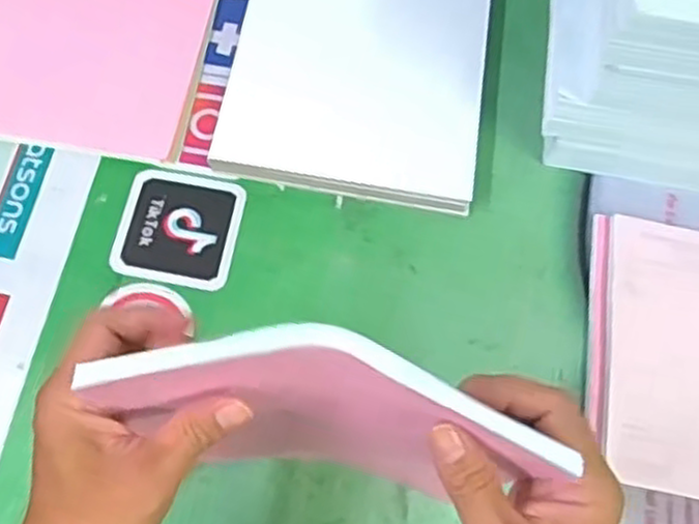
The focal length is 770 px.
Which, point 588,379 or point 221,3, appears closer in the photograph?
point 588,379

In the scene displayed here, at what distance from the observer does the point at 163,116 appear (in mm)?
694

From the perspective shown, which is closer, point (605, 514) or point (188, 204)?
point (605, 514)

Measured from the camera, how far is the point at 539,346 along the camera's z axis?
0.611 metres

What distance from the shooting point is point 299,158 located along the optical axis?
25.27 inches

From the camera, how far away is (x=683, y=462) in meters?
0.587

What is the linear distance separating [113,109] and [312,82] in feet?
0.615

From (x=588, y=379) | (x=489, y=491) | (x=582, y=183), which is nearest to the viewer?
(x=489, y=491)

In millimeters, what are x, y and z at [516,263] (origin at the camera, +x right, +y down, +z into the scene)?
(135, 1, 634)

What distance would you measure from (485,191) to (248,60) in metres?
0.232

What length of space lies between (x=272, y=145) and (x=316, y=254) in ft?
0.326

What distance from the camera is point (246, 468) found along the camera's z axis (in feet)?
1.836

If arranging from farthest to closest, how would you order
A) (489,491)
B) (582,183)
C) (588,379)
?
(582,183) → (588,379) → (489,491)

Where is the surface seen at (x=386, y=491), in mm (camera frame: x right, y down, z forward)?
(26, 165, 565)

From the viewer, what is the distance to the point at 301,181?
25.33 inches

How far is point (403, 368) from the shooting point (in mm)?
324

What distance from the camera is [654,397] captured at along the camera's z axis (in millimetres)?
600

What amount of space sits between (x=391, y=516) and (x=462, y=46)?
0.395 metres

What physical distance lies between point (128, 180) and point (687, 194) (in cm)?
47.6

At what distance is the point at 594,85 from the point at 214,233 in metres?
0.310

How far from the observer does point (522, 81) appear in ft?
2.268

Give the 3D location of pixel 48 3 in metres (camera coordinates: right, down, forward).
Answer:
(-0.276, -0.237, 0.684)
